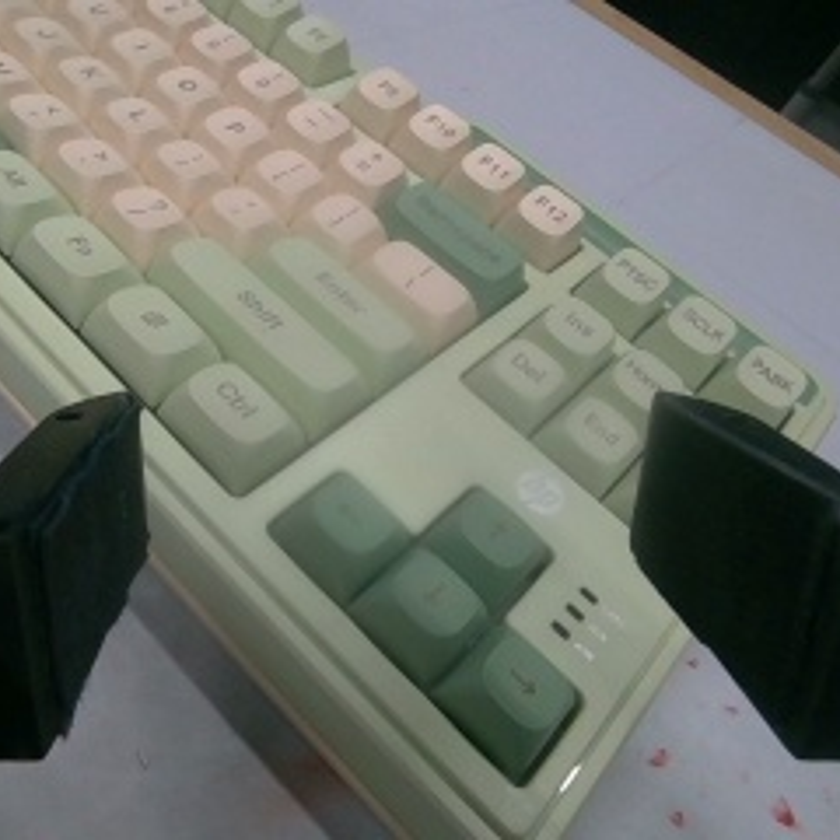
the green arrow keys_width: 0.7 in
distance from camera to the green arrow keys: 4.8 in
